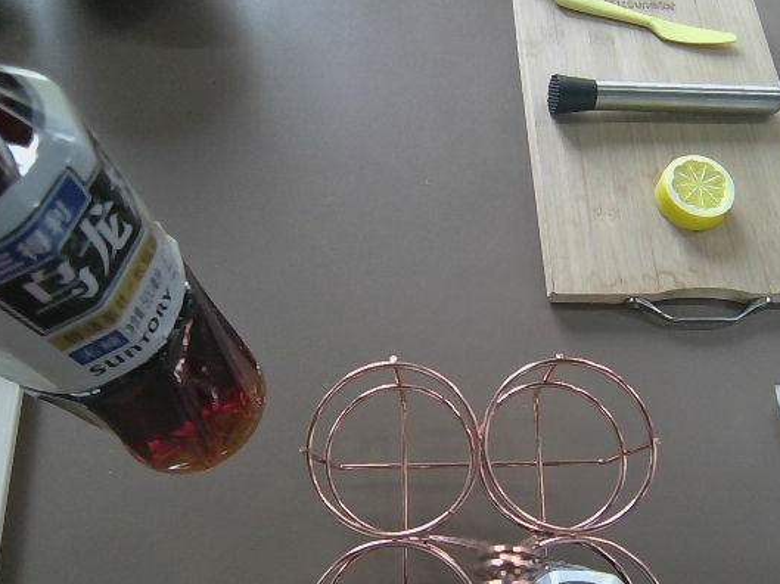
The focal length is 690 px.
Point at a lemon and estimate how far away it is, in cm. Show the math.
Location: (696, 186)
Endpoints: (655, 192), (733, 192)
Apparent span = 733 − 655 = 78 px
Real span ≈ 6.1 cm
Distance from the camera = focal length × real span / apparent span = 690 × 6.1 / 78 = 54.0 cm
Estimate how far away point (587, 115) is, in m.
0.60
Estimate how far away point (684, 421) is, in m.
0.50
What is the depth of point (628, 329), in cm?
52.8
